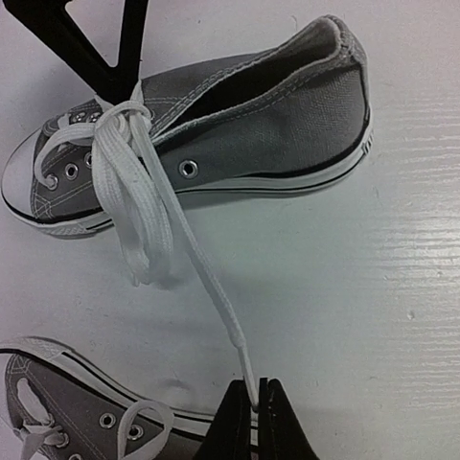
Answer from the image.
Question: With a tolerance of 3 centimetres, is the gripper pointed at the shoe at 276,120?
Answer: no

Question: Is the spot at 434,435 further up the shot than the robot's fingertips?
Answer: no

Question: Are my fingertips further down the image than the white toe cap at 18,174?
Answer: yes

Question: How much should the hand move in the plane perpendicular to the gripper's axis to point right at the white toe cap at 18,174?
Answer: 16.2 centimetres left and 4.1 centimetres up

